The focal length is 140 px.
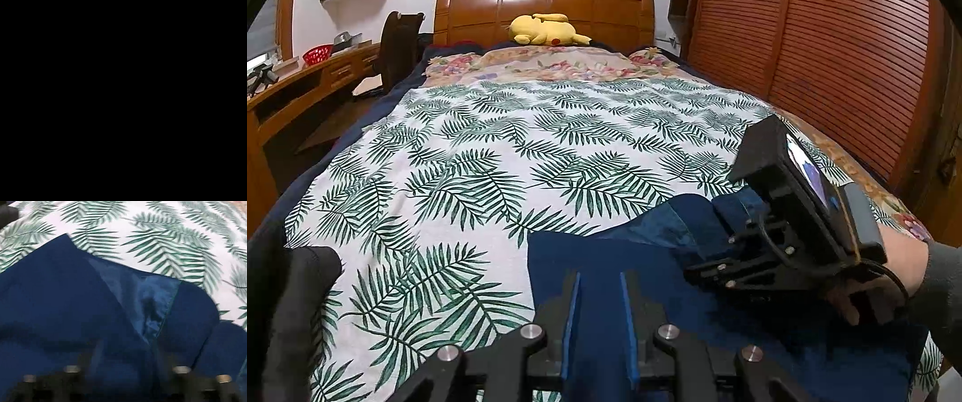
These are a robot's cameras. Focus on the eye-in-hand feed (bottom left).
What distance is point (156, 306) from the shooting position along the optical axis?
0.433ft

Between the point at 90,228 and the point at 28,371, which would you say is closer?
the point at 28,371

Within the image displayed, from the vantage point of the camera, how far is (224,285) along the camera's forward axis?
17.5cm

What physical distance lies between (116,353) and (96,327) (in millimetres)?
26

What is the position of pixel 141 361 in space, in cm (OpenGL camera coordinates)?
(1.4, -4.7, -10.5)

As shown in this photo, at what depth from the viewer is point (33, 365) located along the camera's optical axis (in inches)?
3.85

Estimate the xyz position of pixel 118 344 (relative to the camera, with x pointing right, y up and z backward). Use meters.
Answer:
(-0.004, -0.034, -0.109)

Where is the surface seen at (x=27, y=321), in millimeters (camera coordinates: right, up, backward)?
(-88, -18, -112)

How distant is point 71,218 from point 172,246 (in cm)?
18.4

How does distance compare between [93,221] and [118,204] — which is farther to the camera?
[118,204]

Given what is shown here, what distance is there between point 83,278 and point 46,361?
0.290 feet

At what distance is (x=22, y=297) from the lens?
0.126 meters

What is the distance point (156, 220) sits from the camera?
0.242 metres

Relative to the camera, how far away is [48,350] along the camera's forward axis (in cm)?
10.6

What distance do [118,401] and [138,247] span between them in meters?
0.188

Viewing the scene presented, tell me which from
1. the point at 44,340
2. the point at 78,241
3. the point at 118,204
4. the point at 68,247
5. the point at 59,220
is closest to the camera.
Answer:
the point at 44,340

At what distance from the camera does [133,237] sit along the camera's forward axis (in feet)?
0.681

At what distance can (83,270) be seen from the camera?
0.492 ft

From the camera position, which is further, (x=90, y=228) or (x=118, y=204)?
(x=118, y=204)

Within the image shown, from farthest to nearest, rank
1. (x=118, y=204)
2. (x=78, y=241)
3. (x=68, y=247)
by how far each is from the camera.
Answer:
(x=118, y=204)
(x=78, y=241)
(x=68, y=247)

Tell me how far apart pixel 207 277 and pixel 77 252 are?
0.583ft

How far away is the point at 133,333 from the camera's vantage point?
11.5cm

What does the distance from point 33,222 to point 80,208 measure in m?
0.104
